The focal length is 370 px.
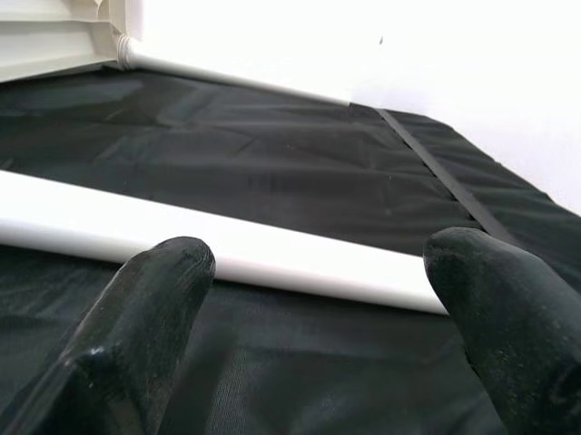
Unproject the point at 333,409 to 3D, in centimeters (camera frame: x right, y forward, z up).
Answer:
(1.5, 13.2, -7.1)

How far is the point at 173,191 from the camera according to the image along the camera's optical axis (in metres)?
0.235

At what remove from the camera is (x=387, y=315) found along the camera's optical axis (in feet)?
0.566

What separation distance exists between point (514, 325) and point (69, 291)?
0.153 m

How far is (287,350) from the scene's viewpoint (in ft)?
0.490

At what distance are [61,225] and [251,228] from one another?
8.1cm

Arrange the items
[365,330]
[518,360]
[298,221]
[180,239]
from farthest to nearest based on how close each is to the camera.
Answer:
[298,221] > [365,330] > [180,239] > [518,360]

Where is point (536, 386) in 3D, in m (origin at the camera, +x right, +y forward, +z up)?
(0.041, 0.061, -0.029)

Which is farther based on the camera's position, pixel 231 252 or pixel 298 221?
pixel 298 221

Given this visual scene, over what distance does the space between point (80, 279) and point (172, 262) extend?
3.83 inches

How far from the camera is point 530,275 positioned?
67 millimetres

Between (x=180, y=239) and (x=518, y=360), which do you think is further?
(x=180, y=239)

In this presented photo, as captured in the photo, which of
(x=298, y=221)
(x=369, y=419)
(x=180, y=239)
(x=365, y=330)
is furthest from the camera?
(x=298, y=221)

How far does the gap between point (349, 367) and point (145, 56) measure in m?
0.581

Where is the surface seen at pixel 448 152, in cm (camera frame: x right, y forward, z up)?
(18.6, 43.8, 7.1)

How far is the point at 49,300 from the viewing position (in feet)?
0.466

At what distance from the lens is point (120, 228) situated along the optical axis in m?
0.158

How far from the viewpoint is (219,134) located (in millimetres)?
345

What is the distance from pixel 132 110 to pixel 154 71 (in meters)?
0.247

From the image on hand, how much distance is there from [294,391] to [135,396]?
0.087m

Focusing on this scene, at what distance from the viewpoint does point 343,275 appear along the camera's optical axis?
0.553 feet

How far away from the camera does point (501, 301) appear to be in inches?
2.73

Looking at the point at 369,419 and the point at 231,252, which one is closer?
the point at 369,419
